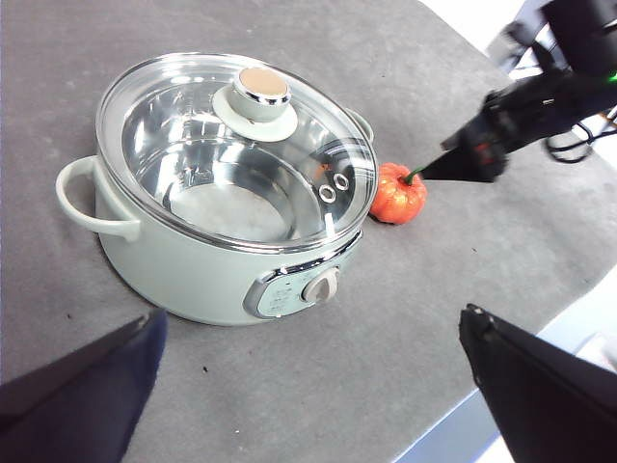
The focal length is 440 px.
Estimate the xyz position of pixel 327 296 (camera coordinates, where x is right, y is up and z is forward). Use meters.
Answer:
(0.010, -0.055, 0.375)

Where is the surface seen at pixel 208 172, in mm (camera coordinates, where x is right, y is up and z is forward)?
(-117, 66, 481)

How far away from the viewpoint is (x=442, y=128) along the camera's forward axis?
766 millimetres

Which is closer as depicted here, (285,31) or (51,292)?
(51,292)

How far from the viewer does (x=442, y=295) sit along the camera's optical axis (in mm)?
532

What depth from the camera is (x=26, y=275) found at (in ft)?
1.282

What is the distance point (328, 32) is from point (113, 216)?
2.196 feet

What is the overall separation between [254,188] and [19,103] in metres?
0.291

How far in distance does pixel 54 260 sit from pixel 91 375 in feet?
1.212

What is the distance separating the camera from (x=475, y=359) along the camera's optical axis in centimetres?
12.3

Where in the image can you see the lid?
(236, 145)

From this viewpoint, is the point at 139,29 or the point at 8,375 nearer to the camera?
the point at 8,375

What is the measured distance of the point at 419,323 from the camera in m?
0.495

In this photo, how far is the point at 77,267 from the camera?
41.0 centimetres

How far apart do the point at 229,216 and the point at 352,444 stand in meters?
0.257

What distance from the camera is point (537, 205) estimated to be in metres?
0.715

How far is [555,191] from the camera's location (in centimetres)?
76.1

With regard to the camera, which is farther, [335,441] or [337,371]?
[337,371]
